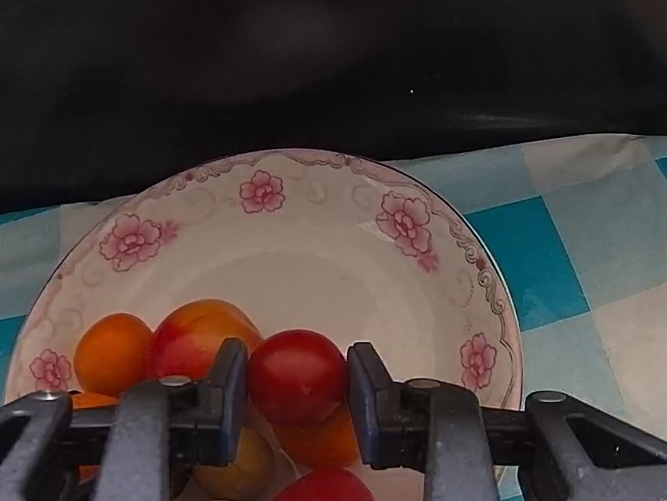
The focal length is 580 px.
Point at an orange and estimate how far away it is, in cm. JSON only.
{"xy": [108, 359], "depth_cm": 19.3}
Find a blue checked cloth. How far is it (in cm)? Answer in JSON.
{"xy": [654, 289], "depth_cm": 18.4}
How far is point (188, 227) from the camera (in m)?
0.24
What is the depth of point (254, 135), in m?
0.24
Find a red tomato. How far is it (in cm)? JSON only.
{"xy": [298, 373], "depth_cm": 13.1}
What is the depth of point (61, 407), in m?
0.09
